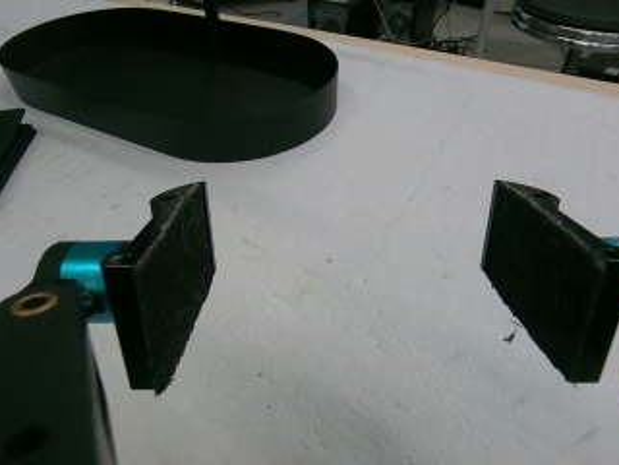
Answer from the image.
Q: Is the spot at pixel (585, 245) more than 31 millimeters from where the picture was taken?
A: yep
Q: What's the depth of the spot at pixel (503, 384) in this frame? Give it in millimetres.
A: 159 millimeters
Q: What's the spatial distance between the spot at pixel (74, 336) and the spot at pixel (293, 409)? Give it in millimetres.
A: 110 millimeters
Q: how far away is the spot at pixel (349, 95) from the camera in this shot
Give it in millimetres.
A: 333 millimeters
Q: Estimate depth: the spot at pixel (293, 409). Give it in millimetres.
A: 155 millimeters
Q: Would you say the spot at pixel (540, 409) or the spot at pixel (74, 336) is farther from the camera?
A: the spot at pixel (540, 409)
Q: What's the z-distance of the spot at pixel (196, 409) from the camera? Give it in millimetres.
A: 156 millimeters
